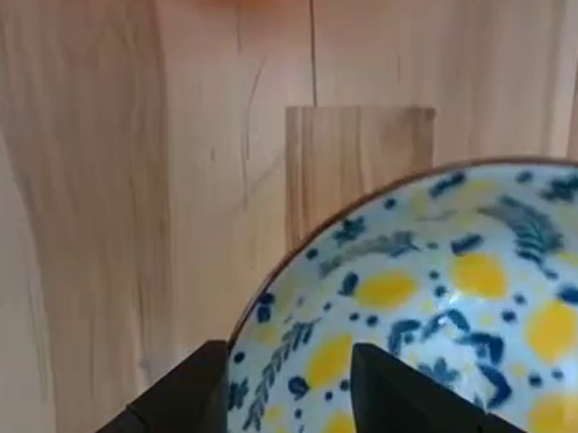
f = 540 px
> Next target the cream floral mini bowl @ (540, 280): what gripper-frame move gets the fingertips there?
Right by 6.6 cm, up by 0.7 cm, forward by 3.5 cm.
